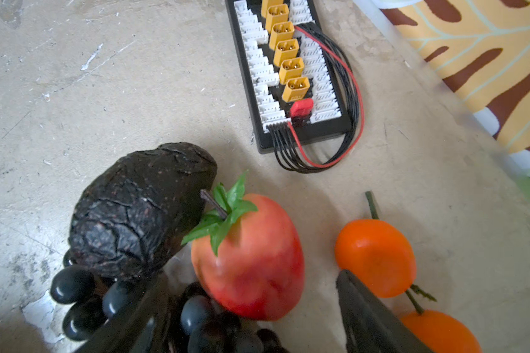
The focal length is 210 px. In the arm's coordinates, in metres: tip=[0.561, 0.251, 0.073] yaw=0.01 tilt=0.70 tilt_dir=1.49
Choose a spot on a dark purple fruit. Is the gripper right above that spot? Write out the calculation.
Dark purple fruit: pixel (72, 287)
Spot straight below the gripper: (250, 280)
Error right in the image ≈ -0.094 m
Error up in the image ≈ -0.007 m
Image right, in the arm's axes = (cos(yaw), sin(yaw)) = (cos(0.01), sin(0.01)) = (1.000, 0.010)
Image up, in the arm's axes = (-sin(yaw), cos(yaw)) = (-0.010, 1.000)
Move = error right · image right + error up · image up = -0.094 · (1.000, 0.010) + (-0.007) · (-0.010, 1.000) = (-0.094, -0.008) m
Goal = tip + move = (0.561, 0.251) + (-0.094, -0.008) = (0.467, 0.243) m
Distance to move = √((-0.094)² + (-0.008)²) = 0.094 m
Lined up (within 0.02 m)? 0.094 ≥ 0.02, so no
